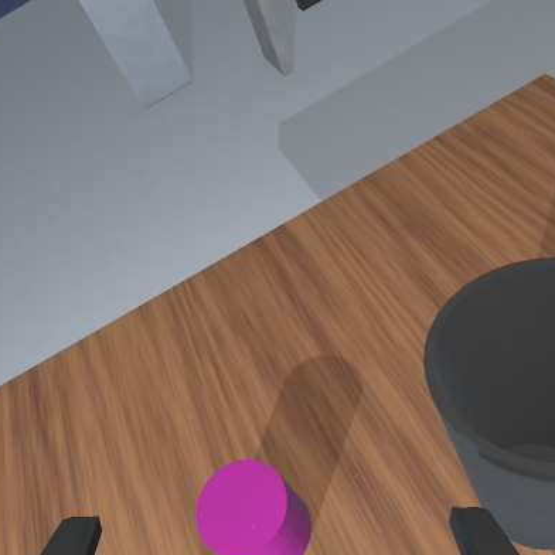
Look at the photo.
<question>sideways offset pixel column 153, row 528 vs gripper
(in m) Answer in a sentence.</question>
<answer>The side-to-side move that centers the gripper on pixel column 153, row 528 is 0.061 m to the left.</answer>
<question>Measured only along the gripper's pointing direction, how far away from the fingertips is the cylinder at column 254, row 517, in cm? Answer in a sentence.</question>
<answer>The forward distance from the fingertips along the tool axis to the cylinder at column 254, row 517 is 7.0 cm.</answer>
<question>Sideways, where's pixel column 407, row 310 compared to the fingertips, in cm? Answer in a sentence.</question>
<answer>I need to move sideways to line up with pixel column 407, row 310, and the move is 7.6 cm to the right.</answer>
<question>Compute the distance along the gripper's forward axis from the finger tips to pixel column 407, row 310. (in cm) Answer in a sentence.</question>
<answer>Only counting the approach direction, pixel column 407, row 310 is forward of the fingertip plane by 17.8 cm.</answer>
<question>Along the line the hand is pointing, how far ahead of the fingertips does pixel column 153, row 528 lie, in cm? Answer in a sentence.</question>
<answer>The gripper's remaining advance to be level with pixel column 153, row 528 is 10.5 cm.</answer>
